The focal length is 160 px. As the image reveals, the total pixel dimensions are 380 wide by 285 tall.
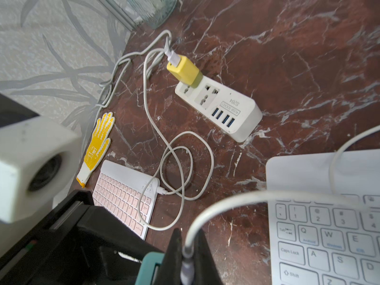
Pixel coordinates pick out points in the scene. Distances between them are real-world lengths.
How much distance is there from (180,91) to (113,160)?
0.888 feet

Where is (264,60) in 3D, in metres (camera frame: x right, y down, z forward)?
(0.111, -0.114, 0.241)

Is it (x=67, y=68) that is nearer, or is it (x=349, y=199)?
(x=349, y=199)

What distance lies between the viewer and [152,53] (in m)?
0.473

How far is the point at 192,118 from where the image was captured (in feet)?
0.965

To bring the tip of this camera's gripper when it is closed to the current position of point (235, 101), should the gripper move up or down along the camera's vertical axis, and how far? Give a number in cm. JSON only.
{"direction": "up", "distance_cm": 10.2}

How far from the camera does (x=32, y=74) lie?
494 millimetres

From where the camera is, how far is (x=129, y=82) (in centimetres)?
51.5

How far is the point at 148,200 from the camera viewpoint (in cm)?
29.3

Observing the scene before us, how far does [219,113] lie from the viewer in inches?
8.83

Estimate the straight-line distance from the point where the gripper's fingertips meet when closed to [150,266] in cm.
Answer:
2.9

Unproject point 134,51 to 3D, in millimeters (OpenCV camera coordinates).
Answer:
(-191, -289, 545)

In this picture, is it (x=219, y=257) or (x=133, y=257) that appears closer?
(x=133, y=257)

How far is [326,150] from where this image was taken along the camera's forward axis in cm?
16.7

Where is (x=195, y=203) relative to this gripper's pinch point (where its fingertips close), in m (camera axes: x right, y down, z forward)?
(0.009, 0.033, 0.144)

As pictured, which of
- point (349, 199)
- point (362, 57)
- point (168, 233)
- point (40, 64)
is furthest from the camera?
point (40, 64)

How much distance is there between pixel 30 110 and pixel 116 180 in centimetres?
34.8

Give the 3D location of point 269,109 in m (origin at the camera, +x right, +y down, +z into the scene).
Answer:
(0.105, -0.041, 0.215)

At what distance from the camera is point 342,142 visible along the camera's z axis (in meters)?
0.162

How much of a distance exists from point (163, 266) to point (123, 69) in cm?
58.7

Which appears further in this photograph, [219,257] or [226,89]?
[226,89]

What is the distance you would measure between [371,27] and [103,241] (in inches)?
12.43

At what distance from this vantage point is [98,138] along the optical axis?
0.519 meters

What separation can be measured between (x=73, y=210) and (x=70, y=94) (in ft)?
1.976

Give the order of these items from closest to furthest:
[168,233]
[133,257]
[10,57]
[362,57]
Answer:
[133,257] < [362,57] < [168,233] < [10,57]

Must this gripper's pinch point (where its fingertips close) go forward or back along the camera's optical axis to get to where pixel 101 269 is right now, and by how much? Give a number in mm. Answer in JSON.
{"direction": "forward", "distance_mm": 29}

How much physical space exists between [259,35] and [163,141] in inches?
9.38
